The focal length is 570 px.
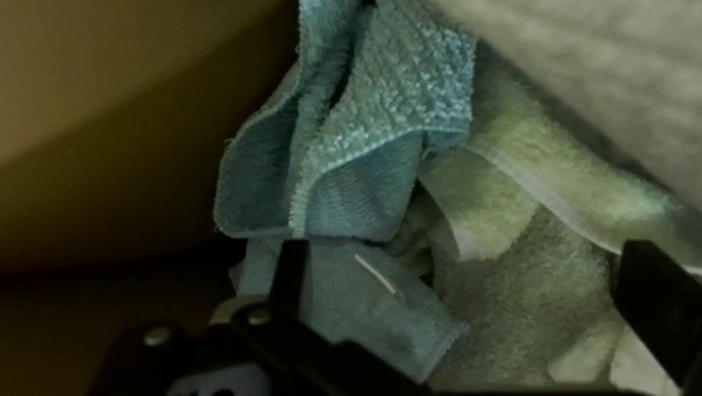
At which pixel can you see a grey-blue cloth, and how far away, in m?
(360, 300), 0.242 m

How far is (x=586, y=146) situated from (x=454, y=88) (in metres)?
0.05

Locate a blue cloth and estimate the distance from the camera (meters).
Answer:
(389, 94), 0.180 meters

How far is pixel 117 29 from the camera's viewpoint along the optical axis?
0.622 feet

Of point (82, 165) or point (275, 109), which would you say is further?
point (275, 109)

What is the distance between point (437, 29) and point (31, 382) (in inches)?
7.07

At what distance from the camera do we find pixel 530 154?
7.53 inches

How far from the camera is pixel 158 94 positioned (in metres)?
0.21

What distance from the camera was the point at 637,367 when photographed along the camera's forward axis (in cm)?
19.7

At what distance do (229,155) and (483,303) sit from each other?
0.13 meters

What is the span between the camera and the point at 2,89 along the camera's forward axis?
0.18 m

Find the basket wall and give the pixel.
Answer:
(678, 33)

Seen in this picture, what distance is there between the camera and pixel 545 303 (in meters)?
0.23

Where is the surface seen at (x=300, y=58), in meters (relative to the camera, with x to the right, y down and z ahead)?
(-0.020, -0.056, 0.229)

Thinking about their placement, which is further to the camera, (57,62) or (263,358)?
(57,62)

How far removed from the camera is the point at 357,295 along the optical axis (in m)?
0.24

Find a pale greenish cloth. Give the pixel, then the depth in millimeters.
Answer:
(522,300), 231 millimeters

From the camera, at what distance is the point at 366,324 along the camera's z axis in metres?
0.24

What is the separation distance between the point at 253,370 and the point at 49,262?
0.533 feet

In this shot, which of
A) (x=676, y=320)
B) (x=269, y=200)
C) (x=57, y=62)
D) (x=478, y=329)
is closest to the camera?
(x=676, y=320)

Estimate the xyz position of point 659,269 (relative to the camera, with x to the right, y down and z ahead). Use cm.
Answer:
(7.5, 1.7, 13.9)
